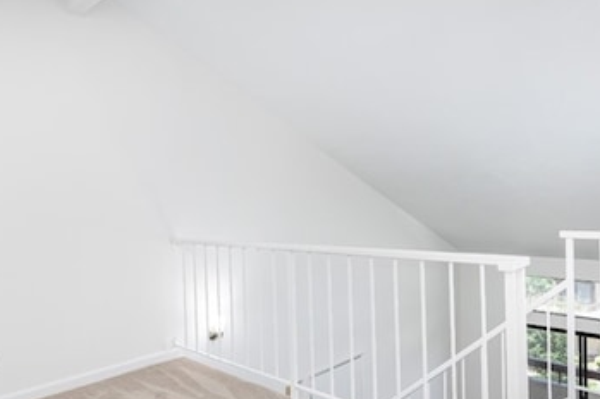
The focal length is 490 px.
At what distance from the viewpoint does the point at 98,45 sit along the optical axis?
329 cm

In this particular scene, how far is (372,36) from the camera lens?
307 cm

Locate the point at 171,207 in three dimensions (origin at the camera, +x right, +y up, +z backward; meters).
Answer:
(-0.93, -0.06, -3.64)

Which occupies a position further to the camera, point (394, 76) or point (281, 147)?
point (281, 147)

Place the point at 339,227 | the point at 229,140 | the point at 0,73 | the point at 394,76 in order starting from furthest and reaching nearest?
the point at 339,227 > the point at 229,140 > the point at 394,76 > the point at 0,73

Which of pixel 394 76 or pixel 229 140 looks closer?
pixel 394 76

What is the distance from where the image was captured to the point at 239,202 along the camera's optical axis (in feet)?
13.5

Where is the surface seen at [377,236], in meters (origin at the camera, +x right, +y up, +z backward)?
(0.87, -0.42, -5.48)

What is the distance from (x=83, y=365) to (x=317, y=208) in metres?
2.46

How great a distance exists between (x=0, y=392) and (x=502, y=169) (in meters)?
3.88

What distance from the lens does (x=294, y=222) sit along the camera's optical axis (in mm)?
4608

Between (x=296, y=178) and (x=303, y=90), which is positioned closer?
(x=303, y=90)

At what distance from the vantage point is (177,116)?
3720 mm

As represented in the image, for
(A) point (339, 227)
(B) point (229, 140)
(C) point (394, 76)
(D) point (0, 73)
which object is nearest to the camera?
(D) point (0, 73)

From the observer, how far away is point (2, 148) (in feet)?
9.43

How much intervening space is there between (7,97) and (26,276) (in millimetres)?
1036

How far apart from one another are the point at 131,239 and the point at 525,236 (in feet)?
13.5

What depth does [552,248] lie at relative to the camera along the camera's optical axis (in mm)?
5492

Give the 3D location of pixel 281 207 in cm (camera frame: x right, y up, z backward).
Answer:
(-16, -7, -448)

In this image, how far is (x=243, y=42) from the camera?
3503 mm

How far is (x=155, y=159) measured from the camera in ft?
11.7

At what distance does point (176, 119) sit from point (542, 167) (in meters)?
2.90

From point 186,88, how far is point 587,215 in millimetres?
3682
